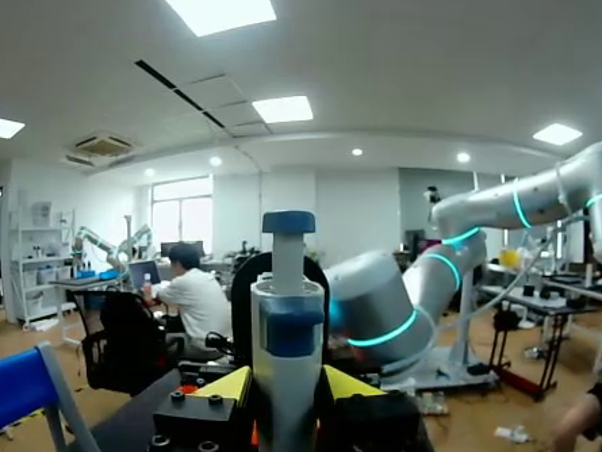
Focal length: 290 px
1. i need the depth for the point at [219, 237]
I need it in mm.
5431 millimeters.
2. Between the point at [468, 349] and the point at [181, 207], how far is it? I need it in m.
5.434 meters.
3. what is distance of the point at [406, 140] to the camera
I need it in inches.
147.7 inches.
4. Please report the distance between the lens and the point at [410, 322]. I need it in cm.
32.6 centimeters.
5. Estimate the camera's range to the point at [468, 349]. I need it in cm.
202.4 centimeters.
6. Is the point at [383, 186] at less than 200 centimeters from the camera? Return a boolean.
False
